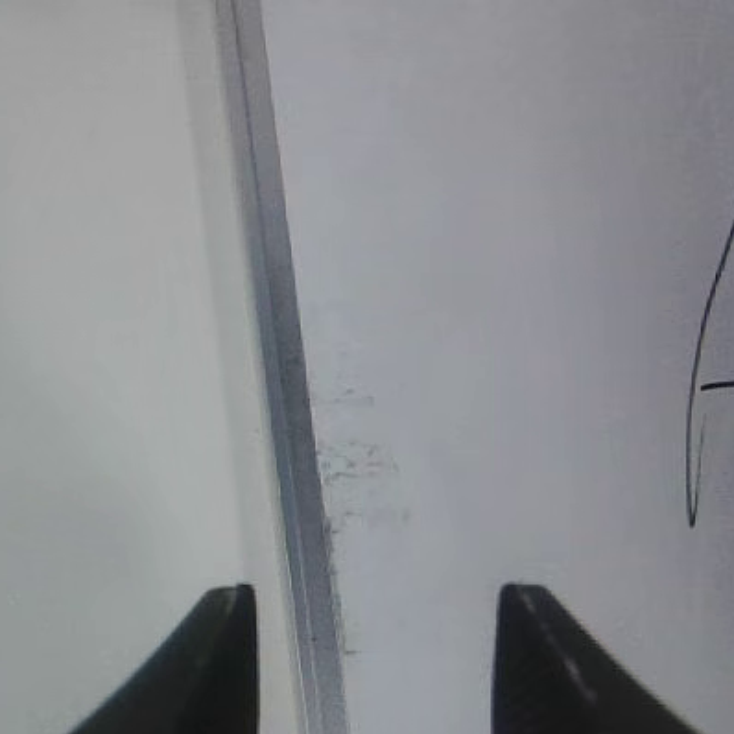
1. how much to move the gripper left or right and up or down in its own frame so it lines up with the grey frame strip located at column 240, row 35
left: 0.053 m, up: 0.085 m
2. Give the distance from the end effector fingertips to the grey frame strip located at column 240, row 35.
0.311 m
